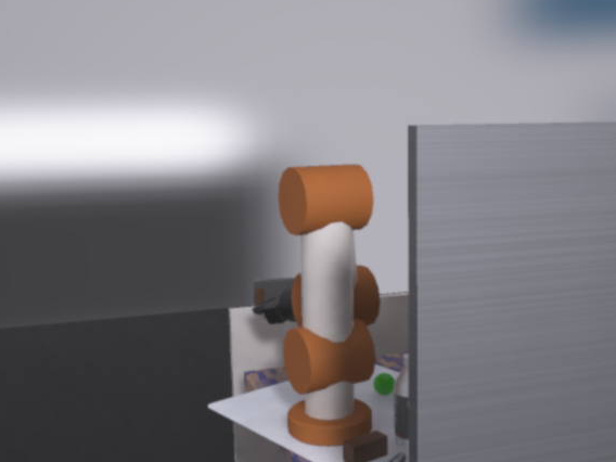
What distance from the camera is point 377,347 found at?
177.4 cm

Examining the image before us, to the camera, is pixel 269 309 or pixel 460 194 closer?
pixel 460 194

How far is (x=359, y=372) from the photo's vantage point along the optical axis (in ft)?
4.063

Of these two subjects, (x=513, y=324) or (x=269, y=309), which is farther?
(x=269, y=309)

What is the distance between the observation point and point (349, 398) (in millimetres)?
1251

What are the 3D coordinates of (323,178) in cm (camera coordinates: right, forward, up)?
(2.5, 118.1, 8.2)

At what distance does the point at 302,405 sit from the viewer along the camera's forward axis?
4.292 feet

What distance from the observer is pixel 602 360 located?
27.40 inches

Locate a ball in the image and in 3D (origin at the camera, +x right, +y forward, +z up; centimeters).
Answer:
(384, 384), at (14.4, 141.6, -29.0)

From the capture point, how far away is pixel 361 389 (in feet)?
4.823

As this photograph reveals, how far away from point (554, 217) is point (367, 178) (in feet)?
1.865

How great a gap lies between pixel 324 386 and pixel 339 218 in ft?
0.905

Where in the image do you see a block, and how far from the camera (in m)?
[364,448], 1.150 m

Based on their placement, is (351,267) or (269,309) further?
(269,309)

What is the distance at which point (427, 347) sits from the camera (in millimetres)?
646

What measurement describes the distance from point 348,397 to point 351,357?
0.245 feet

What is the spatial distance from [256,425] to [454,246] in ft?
2.556

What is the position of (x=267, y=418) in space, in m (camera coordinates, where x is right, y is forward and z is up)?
(-0.072, 1.347, -0.333)

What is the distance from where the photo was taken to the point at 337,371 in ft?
3.993
